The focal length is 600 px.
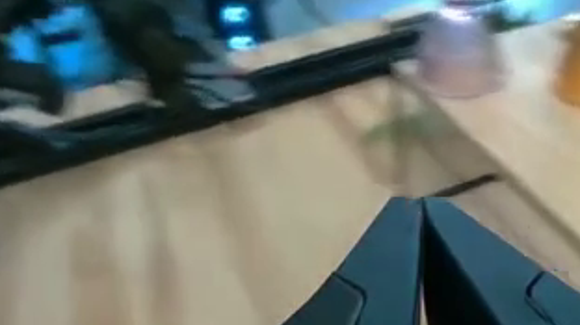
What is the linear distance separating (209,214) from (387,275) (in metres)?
0.525

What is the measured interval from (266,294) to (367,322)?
440 millimetres

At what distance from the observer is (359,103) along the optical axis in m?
0.713

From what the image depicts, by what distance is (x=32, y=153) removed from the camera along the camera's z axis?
26.98 inches

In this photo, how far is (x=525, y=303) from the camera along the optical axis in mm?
66

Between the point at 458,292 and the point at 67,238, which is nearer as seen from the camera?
the point at 458,292

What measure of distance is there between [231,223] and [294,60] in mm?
293

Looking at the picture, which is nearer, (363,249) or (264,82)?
(363,249)

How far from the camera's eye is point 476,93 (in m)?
0.404

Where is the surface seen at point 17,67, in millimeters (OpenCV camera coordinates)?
(-209, -75, 497)

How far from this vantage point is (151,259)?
0.555 meters

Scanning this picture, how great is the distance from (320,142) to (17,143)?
1.039ft

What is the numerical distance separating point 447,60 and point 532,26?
0.119m

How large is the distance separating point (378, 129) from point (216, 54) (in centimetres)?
24.3

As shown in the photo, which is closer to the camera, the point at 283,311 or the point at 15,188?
the point at 283,311

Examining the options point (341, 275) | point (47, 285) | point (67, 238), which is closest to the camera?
point (341, 275)

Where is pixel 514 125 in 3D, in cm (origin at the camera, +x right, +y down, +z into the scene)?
(14.2, -2.3, 37.0)

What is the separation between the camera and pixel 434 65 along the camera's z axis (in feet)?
1.358

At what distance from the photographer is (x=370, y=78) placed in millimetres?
756

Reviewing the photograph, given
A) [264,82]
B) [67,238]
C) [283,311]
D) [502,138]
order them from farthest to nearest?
[264,82], [67,238], [283,311], [502,138]

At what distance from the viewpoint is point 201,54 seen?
0.693m

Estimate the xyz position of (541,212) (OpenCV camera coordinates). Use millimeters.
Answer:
(136, 27, 314)

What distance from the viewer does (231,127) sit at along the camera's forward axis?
0.719 meters
